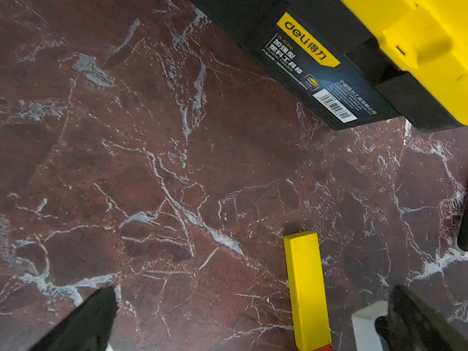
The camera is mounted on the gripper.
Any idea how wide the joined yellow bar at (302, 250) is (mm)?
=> approximately 32 mm
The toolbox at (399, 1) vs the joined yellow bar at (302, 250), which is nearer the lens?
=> the toolbox
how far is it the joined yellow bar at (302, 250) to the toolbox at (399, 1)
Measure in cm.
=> approximately 20 cm
